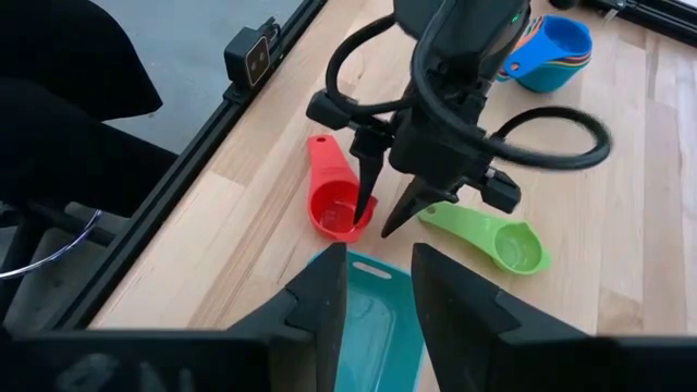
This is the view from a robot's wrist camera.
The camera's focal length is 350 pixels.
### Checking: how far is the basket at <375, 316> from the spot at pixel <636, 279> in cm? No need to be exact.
30 centimetres.

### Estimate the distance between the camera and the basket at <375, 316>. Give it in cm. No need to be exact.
32 centimetres.

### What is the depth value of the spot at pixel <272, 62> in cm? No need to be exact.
44 centimetres.

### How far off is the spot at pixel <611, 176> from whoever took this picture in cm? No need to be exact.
44 centimetres.

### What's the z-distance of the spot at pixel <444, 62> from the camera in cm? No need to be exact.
21 centimetres.

